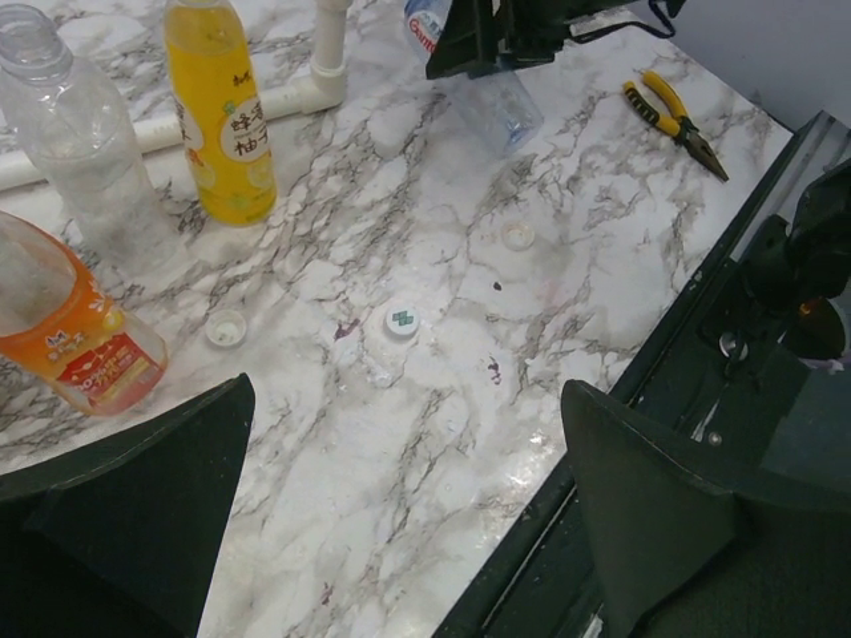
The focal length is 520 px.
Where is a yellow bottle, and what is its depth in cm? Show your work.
Pixel: (220, 112)
Edges: (179, 118), (258, 102)
Size in the image = √((258 - 179)² + (118 - 102)²) = 81 px
Actual size ≈ 5.4 cm
Distance = focal length · actual size / size in the image = 520 · 5.4 / 81 = 34.7 cm
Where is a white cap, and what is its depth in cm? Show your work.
Pixel: (226, 328)
Edges: (205, 328), (246, 328)
Size in the image = 246 - 205 = 41 px
Actual size ≈ 3.2 cm
Distance = focal length · actual size / size in the image = 520 · 3.2 / 41 = 40.6 cm
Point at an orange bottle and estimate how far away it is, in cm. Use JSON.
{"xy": [67, 332], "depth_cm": 27.0}
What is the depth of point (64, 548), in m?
0.073
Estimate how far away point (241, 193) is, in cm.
41.7
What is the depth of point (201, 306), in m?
0.429
